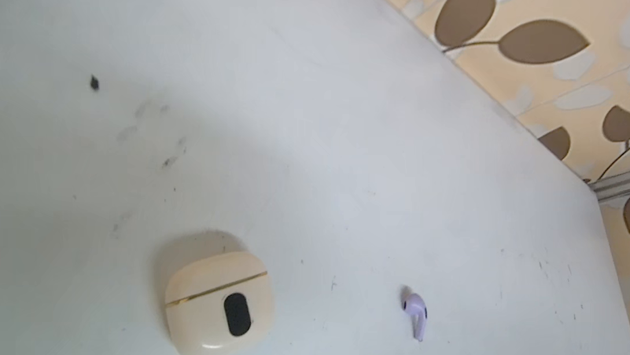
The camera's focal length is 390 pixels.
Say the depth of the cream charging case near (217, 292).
183 millimetres
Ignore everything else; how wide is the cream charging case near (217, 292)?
51 millimetres
